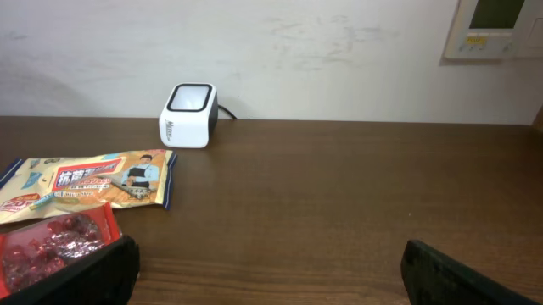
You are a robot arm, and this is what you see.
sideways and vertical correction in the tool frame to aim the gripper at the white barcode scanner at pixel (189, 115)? Move the gripper 5.7 inches to the left and 2.9 inches down.
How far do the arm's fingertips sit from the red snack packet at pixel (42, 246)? My estimate: 10.6 inches.
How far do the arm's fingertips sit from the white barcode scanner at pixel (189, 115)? My estimate: 16.9 inches.
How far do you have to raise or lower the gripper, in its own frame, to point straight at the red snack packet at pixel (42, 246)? The up/down move of the end effector in its own frame that lines it up with the red snack packet at pixel (42, 246) is 4.5 inches down.
